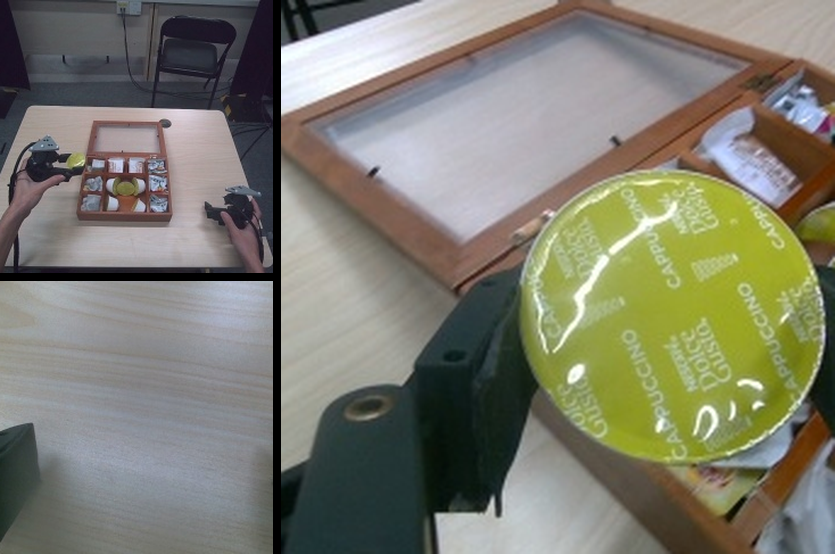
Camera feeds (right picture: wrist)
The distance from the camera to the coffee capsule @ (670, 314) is 88 mm.
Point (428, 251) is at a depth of 226 mm.
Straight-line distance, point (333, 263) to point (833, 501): 247 mm.
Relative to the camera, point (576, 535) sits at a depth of 201 mm.
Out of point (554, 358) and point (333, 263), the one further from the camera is point (333, 263).
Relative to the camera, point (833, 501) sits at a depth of 176 mm.
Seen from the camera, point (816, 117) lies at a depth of 284 mm.
